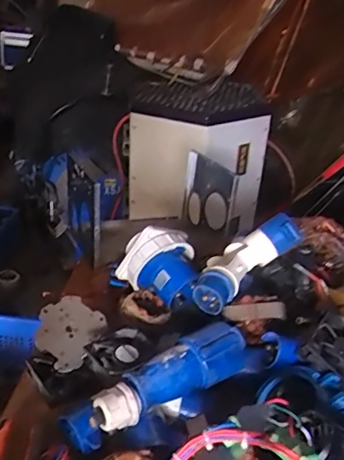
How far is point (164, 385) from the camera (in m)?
0.520
